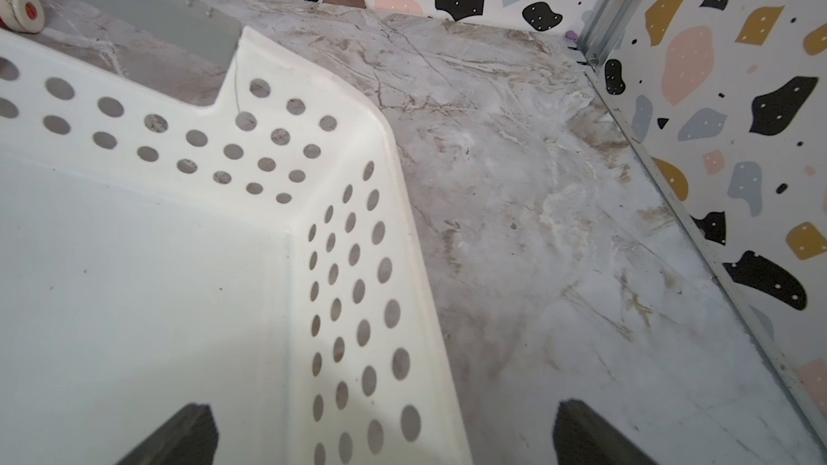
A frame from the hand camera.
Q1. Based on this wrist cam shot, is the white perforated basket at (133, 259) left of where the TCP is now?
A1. Yes

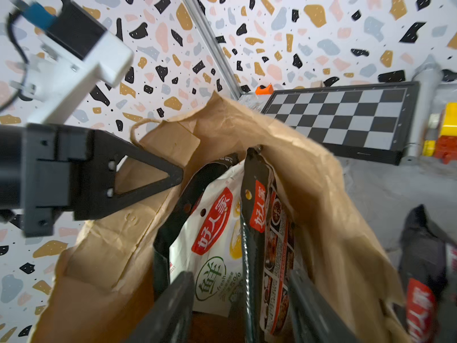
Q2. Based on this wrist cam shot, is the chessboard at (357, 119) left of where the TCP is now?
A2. No

